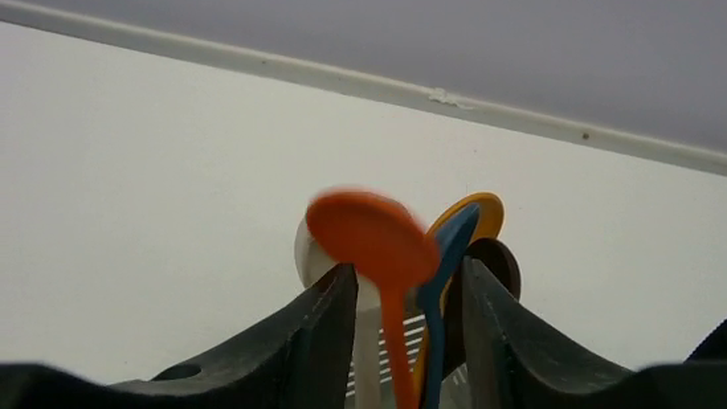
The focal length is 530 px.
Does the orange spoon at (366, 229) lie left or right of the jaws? Left.
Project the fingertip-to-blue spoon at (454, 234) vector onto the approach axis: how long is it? 2.8 centimeters.
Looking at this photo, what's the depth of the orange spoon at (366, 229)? 16.2 centimeters.
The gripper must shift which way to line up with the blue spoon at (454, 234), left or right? Right.
